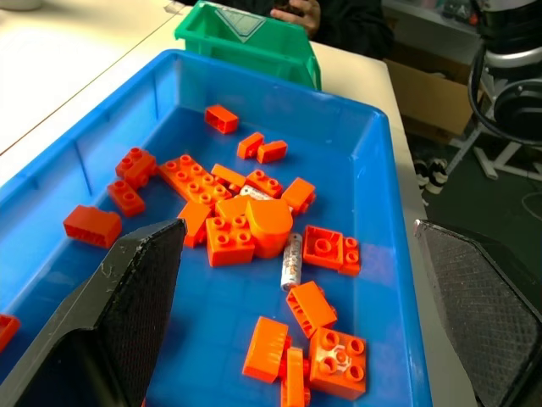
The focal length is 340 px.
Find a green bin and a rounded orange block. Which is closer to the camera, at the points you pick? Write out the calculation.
Green bin: at (262, 40), depth ~ 43.8 cm
Rounded orange block: at (269, 218), depth ~ 23.5 cm
Compare the depths: 23.5 < 43.8
Closer: rounded orange block
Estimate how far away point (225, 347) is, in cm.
19.8
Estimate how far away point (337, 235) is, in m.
0.262
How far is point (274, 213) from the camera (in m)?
0.240
